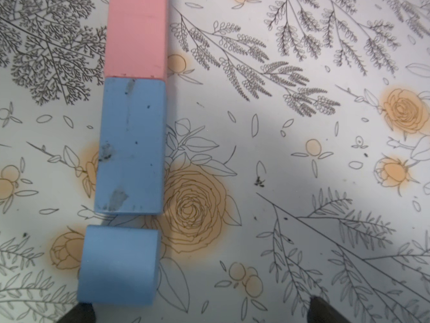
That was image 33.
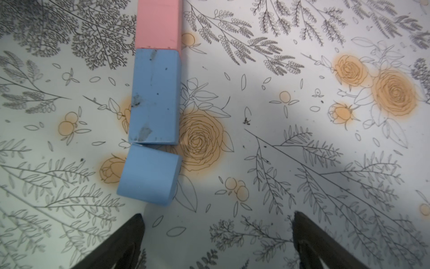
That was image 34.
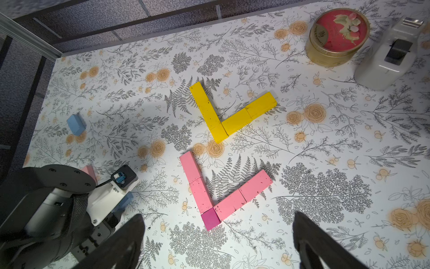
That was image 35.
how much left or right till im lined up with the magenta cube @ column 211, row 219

Left by 0.6 in

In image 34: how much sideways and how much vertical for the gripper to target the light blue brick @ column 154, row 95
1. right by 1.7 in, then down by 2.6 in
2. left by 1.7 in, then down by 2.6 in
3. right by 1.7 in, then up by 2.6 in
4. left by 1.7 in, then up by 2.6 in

4

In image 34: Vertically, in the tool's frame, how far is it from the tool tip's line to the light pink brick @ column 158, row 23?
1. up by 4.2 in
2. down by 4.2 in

1

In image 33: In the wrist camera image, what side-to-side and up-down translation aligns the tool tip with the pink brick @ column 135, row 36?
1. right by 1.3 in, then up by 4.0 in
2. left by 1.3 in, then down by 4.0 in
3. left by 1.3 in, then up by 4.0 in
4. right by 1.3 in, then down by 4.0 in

3

